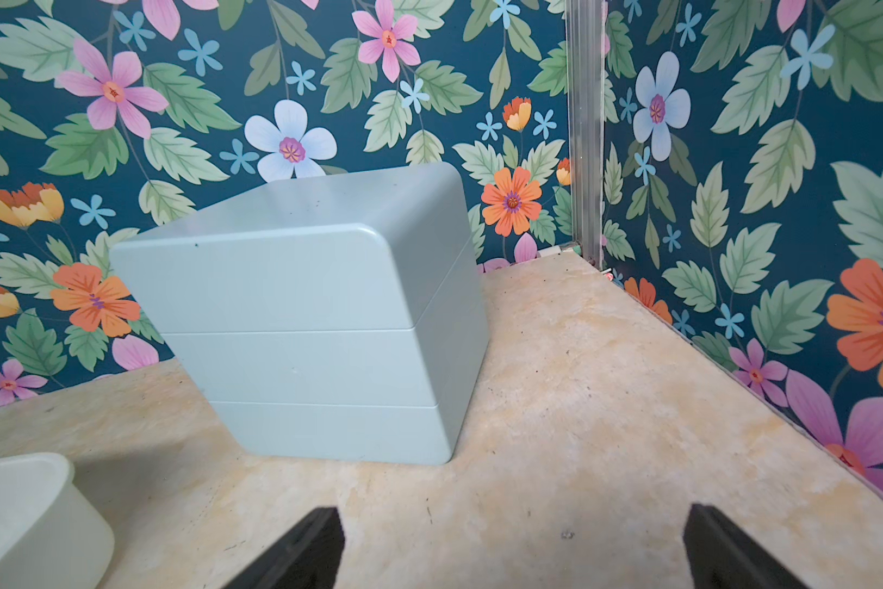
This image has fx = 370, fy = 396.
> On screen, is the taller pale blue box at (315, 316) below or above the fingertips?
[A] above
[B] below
[A] above
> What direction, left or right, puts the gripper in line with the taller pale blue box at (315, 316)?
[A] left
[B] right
[A] left
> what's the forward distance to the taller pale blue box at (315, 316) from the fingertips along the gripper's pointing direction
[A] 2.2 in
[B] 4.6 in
[B] 4.6 in
